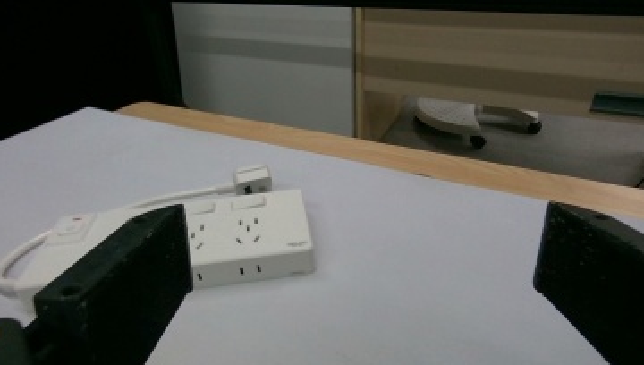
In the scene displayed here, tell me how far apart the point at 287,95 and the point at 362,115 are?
1.091 ft

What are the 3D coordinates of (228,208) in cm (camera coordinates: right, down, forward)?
(-8.1, 2.3, 33.7)

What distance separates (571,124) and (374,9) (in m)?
1.238

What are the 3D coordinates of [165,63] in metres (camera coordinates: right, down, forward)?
(-0.499, -0.379, 1.254)

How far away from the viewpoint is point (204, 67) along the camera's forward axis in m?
1.759

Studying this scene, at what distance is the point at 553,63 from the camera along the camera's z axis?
1.207 metres

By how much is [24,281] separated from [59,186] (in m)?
0.187

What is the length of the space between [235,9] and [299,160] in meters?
1.320

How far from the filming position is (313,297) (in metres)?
0.280

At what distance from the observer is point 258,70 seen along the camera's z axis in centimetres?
165.7

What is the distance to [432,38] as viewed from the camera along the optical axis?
4.389 ft

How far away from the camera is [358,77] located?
1.511 m

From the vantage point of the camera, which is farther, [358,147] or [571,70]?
[571,70]

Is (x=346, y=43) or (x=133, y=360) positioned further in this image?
(x=346, y=43)

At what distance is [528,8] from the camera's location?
0.742m

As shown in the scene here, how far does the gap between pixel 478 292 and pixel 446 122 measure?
1.620 m

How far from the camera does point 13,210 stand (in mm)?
396

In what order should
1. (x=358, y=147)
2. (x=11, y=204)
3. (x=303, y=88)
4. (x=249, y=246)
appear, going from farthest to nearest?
(x=303, y=88), (x=358, y=147), (x=11, y=204), (x=249, y=246)

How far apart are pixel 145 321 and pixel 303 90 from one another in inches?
62.83

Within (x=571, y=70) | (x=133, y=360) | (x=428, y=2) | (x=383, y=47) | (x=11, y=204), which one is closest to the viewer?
(x=133, y=360)

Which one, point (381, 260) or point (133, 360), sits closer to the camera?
point (133, 360)

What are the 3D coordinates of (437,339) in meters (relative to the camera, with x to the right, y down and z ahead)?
(0.074, 0.101, 0.245)

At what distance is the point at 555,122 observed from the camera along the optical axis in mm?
1943
